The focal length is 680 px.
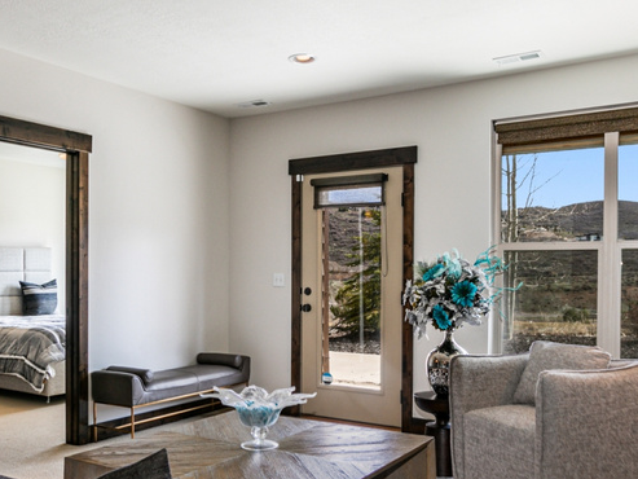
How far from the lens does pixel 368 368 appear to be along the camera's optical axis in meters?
5.49

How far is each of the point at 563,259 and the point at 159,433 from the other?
303 cm

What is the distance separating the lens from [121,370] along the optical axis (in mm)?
4705

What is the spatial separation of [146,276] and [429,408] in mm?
2468

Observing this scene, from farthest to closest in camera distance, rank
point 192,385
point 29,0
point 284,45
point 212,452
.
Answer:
point 192,385 → point 284,45 → point 29,0 → point 212,452

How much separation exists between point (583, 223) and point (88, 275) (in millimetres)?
3423

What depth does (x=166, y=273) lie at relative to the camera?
216 inches

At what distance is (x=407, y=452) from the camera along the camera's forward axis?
111 inches

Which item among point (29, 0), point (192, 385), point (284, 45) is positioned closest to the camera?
point (29, 0)

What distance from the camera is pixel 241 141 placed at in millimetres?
6206

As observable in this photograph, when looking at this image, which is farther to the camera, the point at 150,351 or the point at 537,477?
the point at 150,351

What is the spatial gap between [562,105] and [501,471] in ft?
8.48

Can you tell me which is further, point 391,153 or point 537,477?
point 391,153

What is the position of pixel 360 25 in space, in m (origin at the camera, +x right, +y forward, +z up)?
(0.22, 3.99, 1.17)

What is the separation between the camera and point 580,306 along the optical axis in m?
4.70

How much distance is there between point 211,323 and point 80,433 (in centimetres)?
169

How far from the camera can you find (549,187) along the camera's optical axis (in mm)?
4928

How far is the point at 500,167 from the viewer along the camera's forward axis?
5.07 m

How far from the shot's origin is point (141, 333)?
521cm

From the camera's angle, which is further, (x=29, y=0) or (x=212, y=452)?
(x=29, y=0)

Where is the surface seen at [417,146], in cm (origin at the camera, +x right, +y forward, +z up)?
(72, 530, 67)

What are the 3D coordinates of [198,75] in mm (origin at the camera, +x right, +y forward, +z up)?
(-853, 4905, 1128)

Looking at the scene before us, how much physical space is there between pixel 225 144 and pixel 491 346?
2.95 meters
